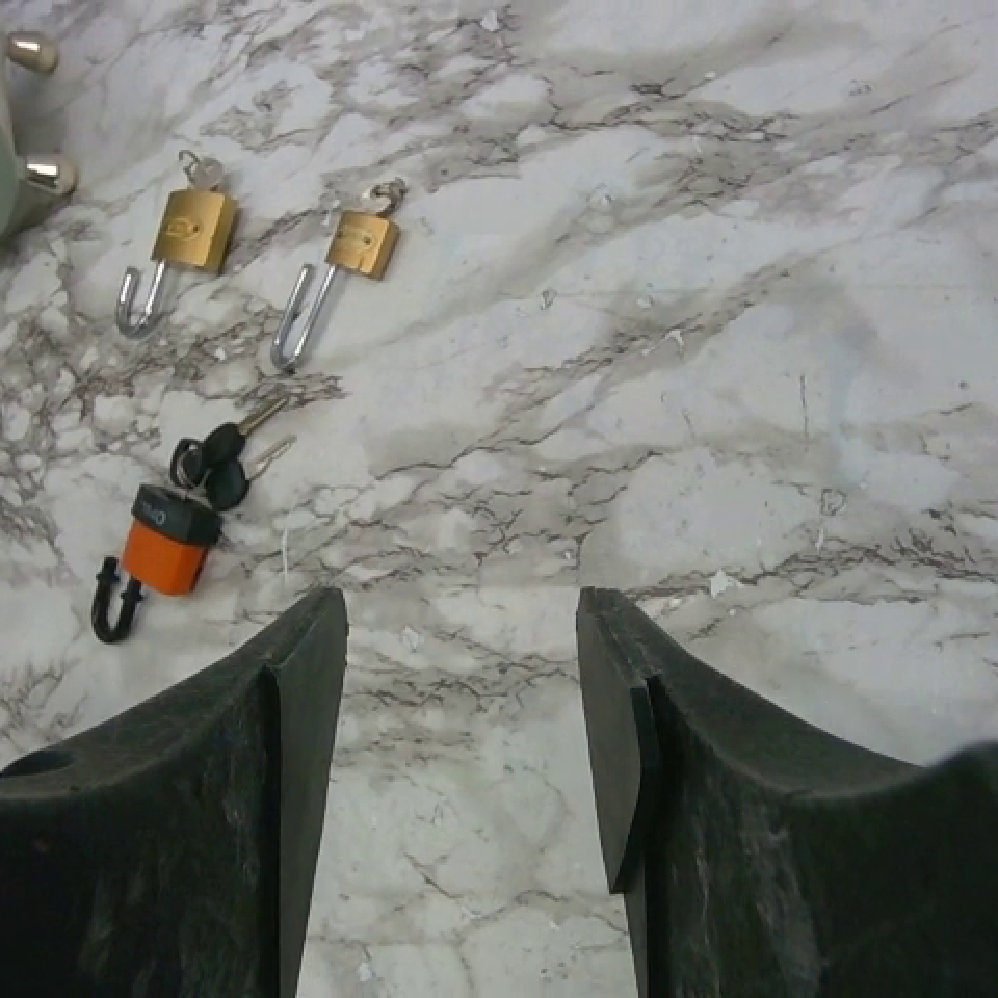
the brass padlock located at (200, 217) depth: 17 inches.
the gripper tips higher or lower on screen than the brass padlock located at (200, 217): Lower.
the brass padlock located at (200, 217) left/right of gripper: Left.
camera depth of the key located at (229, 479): 15 inches.
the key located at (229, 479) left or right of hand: Left.
